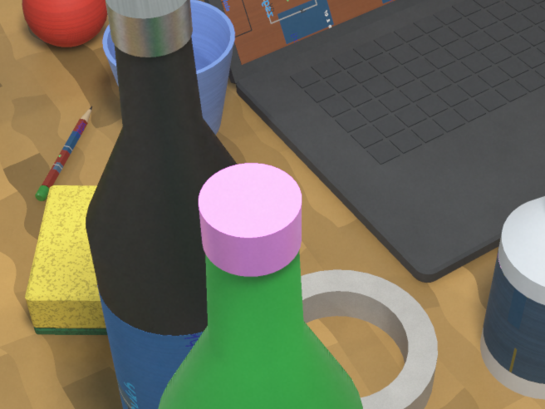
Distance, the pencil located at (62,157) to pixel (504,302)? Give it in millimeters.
328 mm
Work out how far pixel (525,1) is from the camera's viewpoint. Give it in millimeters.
862 mm
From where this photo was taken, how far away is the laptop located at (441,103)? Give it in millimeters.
780 mm
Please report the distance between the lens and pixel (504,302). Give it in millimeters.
591 mm
